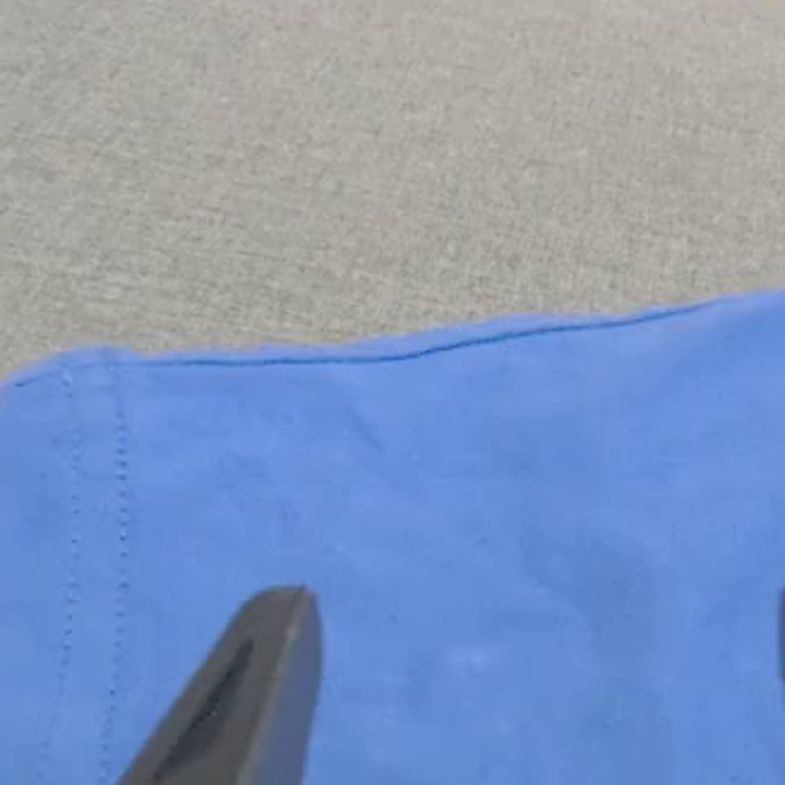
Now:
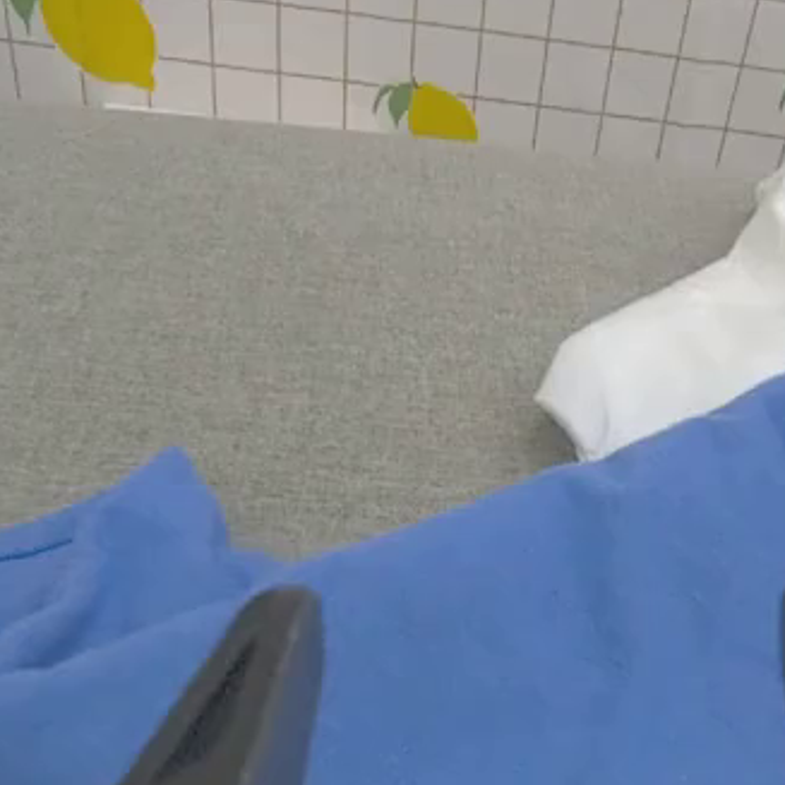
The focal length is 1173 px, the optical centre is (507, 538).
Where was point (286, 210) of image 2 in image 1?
[654, 46]
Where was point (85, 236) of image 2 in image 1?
[446, 49]
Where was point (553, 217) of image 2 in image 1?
out of view
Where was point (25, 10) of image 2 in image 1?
out of view
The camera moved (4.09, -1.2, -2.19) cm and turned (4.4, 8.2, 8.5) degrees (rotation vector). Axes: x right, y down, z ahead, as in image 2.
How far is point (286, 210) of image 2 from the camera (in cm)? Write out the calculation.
Match in image 1: (654, 46)
Lens distortion: small
With the camera's turn undone = (654, 46) rotated by (-4.4, -8.2, -8.5) degrees = (419, 147)
Disparity in x = 419 - 286 = 133 px
Pixels from centre = 419 - 507 = -88 px
Depth = (focal length * move right - pixels from centre * move ahead) / disparity = (1173 * 4.09 - (-88) * (-2.19)) / 133 = (4797.57 - 192.72) / 133 = 4604.85 / 133 = 34.6 cm
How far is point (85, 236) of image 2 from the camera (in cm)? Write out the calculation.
Match in image 1: (446, 49)
Lens distortion: small
With the camera's turn undone = (446, 49) rotated by (-4.4, -8.2, -8.5) degrees = (215, 169)
Disparity in x = 215 - 85 = 130 px
Pixels from centre = 215 - 507 = -292 px
Depth = (focal length * move right - pixels from centre * move ahead) / disparity = (1173 * 4.09 - (-292) * (-2.19)) / 130 = (4797.57 - 639.48) / 130 = 4158.09 / 130 = 32.0 cm
